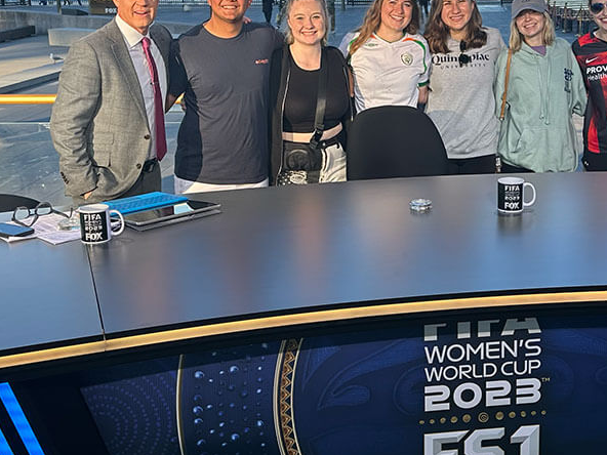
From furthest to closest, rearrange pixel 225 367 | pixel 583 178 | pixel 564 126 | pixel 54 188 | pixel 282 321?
pixel 54 188, pixel 564 126, pixel 583 178, pixel 225 367, pixel 282 321

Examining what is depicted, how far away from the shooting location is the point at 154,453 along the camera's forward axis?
2.20 metres

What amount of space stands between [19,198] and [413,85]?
1.85 meters

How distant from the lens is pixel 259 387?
218cm

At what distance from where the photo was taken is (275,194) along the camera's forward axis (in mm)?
2804

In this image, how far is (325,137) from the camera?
11.3 ft

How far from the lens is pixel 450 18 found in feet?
11.6

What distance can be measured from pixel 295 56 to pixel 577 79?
4.09ft

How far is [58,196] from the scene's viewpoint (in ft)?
17.4

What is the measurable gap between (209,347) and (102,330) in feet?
0.71

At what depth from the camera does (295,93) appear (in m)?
3.36

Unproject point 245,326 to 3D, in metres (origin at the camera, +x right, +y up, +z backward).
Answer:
(-0.12, -0.20, -1.75)

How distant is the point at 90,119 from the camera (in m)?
3.22

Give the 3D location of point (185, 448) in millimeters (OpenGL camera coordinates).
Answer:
(-300, -565, -2209)

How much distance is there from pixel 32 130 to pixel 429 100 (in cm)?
290

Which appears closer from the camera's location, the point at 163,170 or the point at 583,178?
the point at 583,178

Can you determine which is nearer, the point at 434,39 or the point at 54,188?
the point at 434,39

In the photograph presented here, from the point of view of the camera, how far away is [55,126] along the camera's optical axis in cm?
315

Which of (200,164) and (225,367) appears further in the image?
(200,164)

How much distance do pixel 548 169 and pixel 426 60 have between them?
0.71 metres

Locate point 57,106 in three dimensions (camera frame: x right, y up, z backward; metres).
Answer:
(-0.92, 0.46, -3.18)

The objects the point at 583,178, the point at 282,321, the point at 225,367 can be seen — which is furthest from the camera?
the point at 583,178

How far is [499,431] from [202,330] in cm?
99
